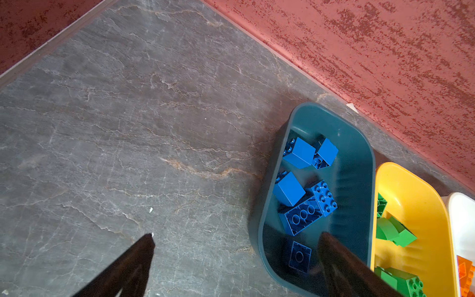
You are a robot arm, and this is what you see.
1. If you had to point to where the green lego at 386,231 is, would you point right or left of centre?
right
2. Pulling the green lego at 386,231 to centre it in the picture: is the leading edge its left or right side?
left
